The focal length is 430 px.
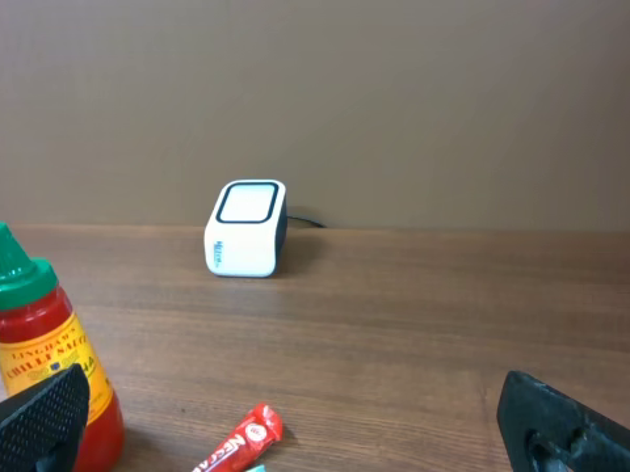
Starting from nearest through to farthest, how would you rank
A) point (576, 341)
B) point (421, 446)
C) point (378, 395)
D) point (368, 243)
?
point (421, 446) < point (378, 395) < point (576, 341) < point (368, 243)

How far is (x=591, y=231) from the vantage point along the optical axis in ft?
1.957

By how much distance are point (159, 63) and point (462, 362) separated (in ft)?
1.765

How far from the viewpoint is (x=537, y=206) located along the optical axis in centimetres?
59.4

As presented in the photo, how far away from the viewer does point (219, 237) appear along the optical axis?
1.673 feet

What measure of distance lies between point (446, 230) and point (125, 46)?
1.726 feet

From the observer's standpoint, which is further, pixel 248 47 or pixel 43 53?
pixel 43 53

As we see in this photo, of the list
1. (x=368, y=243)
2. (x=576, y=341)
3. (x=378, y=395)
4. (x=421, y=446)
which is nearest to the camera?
(x=421, y=446)

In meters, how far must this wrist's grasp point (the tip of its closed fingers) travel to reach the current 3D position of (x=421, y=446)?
0.245

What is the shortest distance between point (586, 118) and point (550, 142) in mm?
45

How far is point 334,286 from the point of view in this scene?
1.633ft

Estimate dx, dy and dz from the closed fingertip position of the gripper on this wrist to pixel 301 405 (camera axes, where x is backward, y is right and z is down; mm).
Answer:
(-241, -6, 100)

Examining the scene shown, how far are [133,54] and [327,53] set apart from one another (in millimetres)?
276

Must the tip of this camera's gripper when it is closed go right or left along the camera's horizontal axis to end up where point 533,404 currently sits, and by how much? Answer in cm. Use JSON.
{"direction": "right", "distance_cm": 4.7}

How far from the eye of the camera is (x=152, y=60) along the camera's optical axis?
586mm

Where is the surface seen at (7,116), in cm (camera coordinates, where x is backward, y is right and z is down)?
(-65.8, -49.8, -19.4)

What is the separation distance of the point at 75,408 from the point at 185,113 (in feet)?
1.916

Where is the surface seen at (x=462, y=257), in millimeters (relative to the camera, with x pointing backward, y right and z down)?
(-544, 185, 27)

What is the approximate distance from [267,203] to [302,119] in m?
0.136

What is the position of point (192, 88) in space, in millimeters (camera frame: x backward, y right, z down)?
(-594, -174, -209)

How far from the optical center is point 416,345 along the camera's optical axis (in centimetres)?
39.7

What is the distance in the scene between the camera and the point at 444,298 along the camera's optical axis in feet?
1.528

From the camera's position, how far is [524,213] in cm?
60.0

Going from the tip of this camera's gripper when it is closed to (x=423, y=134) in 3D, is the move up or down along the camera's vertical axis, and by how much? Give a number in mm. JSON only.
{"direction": "up", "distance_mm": 170}

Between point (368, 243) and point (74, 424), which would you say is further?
point (368, 243)

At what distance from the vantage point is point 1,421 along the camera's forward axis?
6.6 centimetres

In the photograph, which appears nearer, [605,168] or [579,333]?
[579,333]
